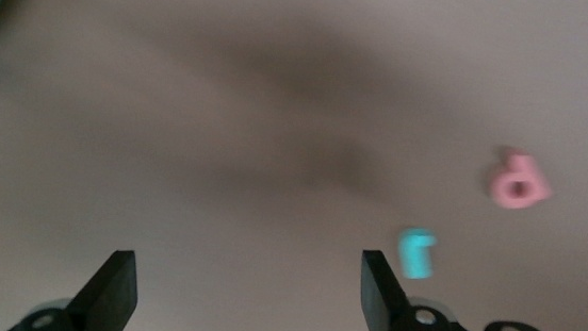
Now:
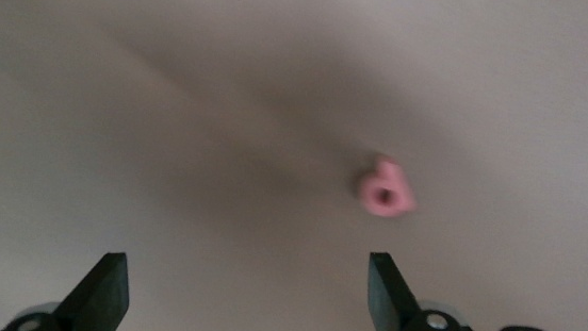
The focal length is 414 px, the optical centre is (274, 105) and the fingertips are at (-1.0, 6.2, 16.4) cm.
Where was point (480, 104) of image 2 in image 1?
out of view
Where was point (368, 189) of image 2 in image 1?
[499, 184]
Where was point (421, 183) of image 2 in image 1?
[554, 170]
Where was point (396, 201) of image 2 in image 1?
[531, 192]
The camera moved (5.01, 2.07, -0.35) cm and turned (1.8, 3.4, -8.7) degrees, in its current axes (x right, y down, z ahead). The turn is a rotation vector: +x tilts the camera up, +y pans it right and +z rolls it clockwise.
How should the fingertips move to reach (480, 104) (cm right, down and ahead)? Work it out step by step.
In image 1: out of view, so can't triangulate
Estimated depth: about 22.4 cm
Right of the camera = (x - centre x) * depth / focal length = (480 - 274) * 22.4 / 414 = 11.1 cm
Down from the camera = (y - centre y) * depth / focal length = (104 - 105) * 22.4 / 414 = -0.1 cm
Offset = (right, down, depth) - fingertips = (11.1, -0.1, 22.4) - (-1.0, 6.2, 16.4) = (12.1, -6.3, 6.0) cm
Between the fingers? no
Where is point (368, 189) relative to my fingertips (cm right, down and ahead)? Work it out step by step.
In image 1: (499, 184)
Lens distortion: small
With the camera's turn undone = (499, 184) rotated by (-1.8, -3.4, 8.7) degrees = (455, 226)
Shift in x = 455 - 368 = 87 px
Pixels from centre = 455 - 274 = 181 px
Depth = (focal length * move right - pixels from centre * move ahead) / shift = (414 * 5.01 - 181 * (-0.35)) / 87 = (2074.14 - (-63.35)) / 87 = 2137.49 / 87 = 24.6 cm
Right of the camera = (x - centre x) * depth / focal length = (368 - 274) * 24.6 / 414 = 5.6 cm
Down from the camera = (y - centre y) * depth / focal length = (189 - 105) * 24.6 / 414 = 5.0 cm
Offset = (right, down, depth) - fingertips = (5.6, 5.0, 24.6) - (-1.0, 6.2, 16.4) = (6.6, -1.2, 8.2) cm
Between the fingers? no
